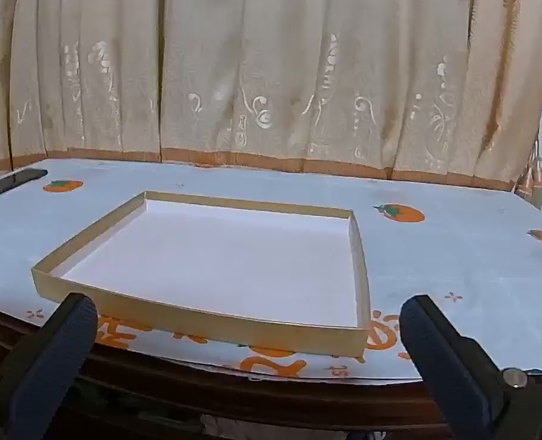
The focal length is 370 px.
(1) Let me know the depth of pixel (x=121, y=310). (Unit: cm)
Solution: ~28.9 centimeters
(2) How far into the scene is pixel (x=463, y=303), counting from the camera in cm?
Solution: ~33.4 centimeters
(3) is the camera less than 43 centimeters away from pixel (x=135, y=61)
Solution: Nope
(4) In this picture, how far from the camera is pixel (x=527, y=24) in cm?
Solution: ~55.6 centimeters
